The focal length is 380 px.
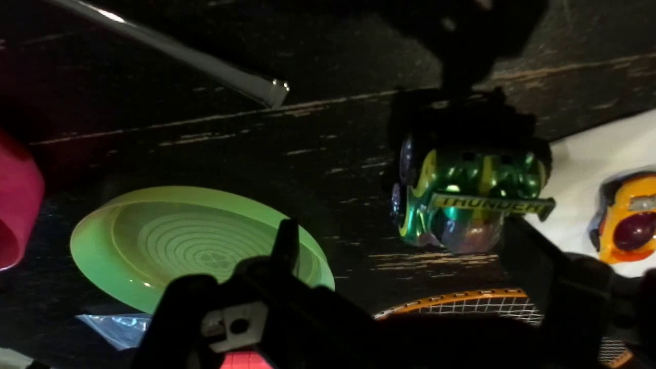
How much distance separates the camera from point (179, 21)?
0.508 feet

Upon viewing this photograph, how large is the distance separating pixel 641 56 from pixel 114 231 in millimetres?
305

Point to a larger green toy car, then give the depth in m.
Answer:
(476, 175), 0.157 m

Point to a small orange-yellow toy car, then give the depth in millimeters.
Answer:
[633,220], 208 millimeters

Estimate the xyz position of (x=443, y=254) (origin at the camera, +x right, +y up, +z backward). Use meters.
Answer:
(0.081, -0.048, -0.270)

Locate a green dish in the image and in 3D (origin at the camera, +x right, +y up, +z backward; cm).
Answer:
(113, 284), at (-17.3, -7.7, -29.8)

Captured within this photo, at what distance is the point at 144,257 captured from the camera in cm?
28.6

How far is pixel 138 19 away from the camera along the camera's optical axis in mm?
155

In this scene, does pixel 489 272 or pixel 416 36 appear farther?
pixel 489 272

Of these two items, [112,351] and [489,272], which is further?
[112,351]

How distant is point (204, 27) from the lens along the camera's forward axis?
0.513 feet

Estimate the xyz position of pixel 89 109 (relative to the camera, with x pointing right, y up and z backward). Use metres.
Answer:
(-0.123, 0.039, -0.192)

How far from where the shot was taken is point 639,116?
0.573ft

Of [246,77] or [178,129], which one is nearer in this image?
[246,77]

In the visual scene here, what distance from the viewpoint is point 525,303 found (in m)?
0.30

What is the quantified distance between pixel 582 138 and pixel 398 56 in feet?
0.34

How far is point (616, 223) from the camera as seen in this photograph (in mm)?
210

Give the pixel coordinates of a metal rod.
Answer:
(205, 57)

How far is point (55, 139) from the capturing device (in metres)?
0.21

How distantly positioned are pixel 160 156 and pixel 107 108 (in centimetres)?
3.6

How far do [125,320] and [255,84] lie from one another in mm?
322
